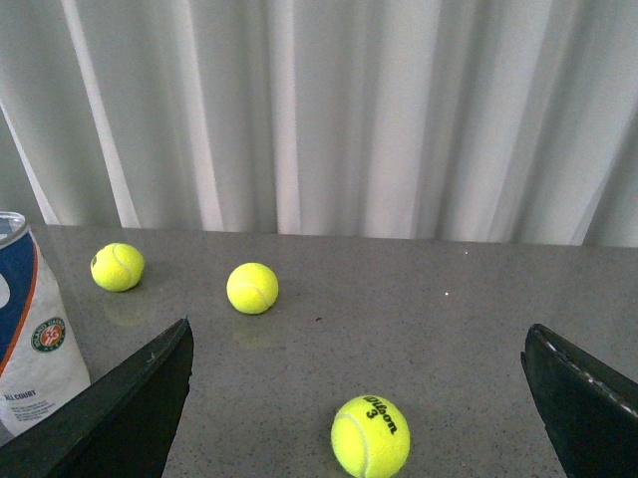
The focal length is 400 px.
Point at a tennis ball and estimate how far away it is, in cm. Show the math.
Pixel: (371, 433)
Edge pixels: (331, 436), (409, 436)
Size in pixels = 409 − 331 = 78 px
Actual size ≈ 6.5 cm
Distance from the camera = focal length × actual size / size in pixels = 400 × 6.5 / 78 = 33.3 cm
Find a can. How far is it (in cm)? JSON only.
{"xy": [43, 368], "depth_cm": 31.4}
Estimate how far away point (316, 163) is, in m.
0.666
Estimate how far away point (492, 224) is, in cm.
71.1
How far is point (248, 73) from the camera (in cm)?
61.6
